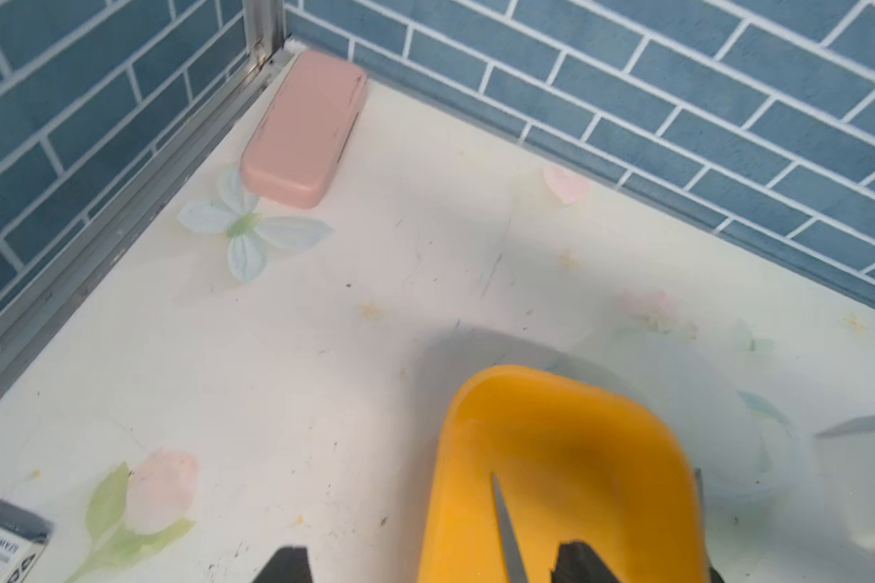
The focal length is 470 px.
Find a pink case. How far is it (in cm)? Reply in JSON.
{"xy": [296, 145], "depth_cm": 40.2}
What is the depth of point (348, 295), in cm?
36.8
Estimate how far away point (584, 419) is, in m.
0.321
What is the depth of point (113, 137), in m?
0.390
